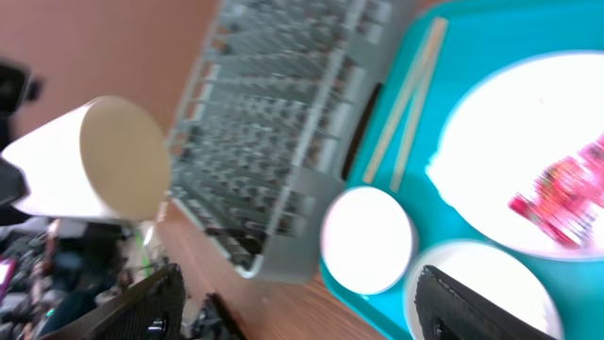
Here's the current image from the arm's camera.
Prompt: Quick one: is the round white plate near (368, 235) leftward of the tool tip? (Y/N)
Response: N

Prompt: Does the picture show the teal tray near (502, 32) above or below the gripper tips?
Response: above

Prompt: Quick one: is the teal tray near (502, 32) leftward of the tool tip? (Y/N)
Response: N

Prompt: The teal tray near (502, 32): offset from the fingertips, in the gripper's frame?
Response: right: 23.2 centimeters / up: 6.9 centimeters / forward: 31.3 centimeters

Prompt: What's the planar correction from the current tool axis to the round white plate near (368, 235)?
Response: right: 8.2 centimeters / down: 15.4 centimeters

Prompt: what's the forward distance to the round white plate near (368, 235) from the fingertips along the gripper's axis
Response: 23.0 centimeters

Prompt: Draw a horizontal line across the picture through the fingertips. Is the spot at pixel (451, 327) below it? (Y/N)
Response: Y

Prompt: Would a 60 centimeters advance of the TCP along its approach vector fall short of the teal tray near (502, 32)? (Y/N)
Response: N

